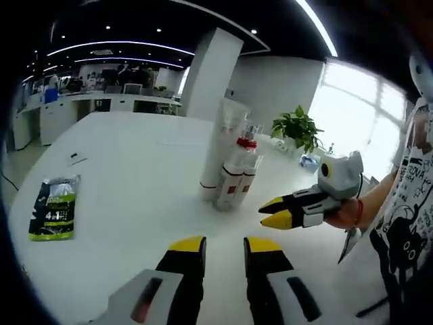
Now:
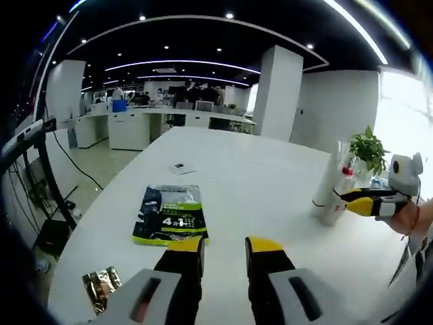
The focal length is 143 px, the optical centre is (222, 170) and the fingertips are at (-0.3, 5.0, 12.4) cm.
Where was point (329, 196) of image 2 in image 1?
[219, 175]
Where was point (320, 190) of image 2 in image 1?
[207, 169]
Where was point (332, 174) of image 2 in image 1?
[219, 146]
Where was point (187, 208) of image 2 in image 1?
[65, 200]
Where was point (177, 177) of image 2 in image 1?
[69, 167]
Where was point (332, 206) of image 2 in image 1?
[223, 187]
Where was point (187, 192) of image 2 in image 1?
[69, 183]
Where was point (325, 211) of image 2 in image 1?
[215, 193]
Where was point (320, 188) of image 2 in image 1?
[206, 166]
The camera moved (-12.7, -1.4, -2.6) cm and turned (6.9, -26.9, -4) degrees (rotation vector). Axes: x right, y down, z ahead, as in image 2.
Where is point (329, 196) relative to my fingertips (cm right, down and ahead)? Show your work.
Same point in image 1: (219, 175)
Lens distortion: too large to triangulate
Estimated depth ≈ 24.2 cm
Right of the camera ≈ 22.9 cm
Down from the camera ≈ 5.6 cm
From the fingertips = (right, down, depth) − fingertips = (22.9, 5.6, 24.2) − (-0.3, 5.0, 12.4) = (23.2, 0.6, 11.8) cm
Between the fingers? no
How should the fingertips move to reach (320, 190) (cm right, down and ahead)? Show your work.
Same point in image 1: (207, 169)
Lens distortion: too large to triangulate
Estimated depth ≈ 25.5 cm
Right of the camera ≈ 21.1 cm
Down from the camera ≈ 4.3 cm
From the fingertips = (right, down, depth) − fingertips = (21.1, 4.3, 25.5) − (-0.3, 5.0, 12.4) = (21.4, -0.7, 13.1) cm
Between the fingers? no
